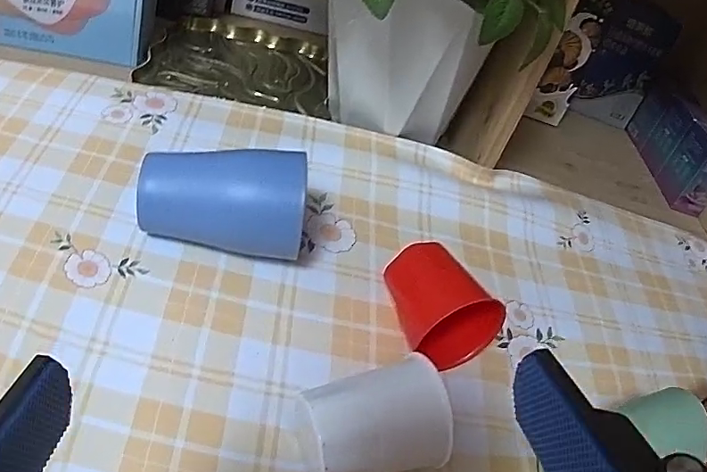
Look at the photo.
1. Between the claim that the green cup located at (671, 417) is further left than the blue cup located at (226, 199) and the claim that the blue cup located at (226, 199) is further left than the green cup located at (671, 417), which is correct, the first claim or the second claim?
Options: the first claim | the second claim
the second claim
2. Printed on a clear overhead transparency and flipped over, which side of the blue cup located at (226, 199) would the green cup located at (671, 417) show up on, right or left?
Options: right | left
left
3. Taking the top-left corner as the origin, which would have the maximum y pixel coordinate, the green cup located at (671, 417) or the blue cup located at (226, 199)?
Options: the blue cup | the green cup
the green cup
